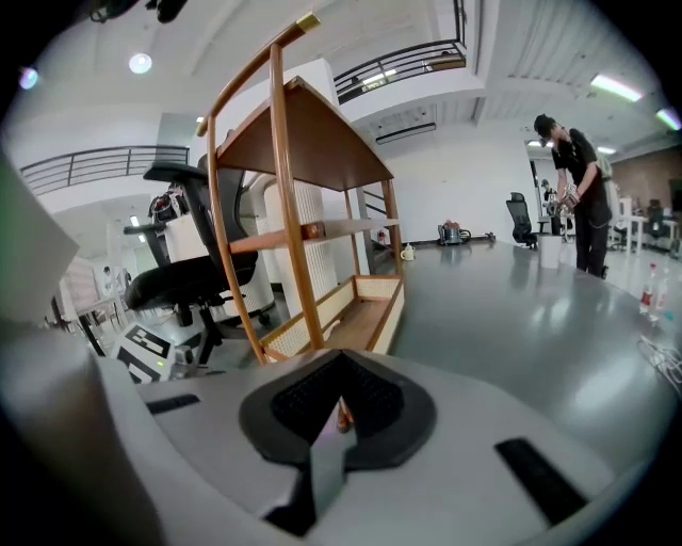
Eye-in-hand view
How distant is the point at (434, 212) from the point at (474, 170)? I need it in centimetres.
approx 118.1cm

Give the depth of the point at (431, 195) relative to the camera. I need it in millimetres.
It's about 2782mm away.

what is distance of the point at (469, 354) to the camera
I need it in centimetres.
It's roughly 40.4cm from the lens.

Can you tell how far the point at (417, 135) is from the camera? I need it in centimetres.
It's 249.1cm away.

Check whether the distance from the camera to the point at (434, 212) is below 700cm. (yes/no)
Yes.

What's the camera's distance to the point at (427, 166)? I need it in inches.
103.3in, roughly.

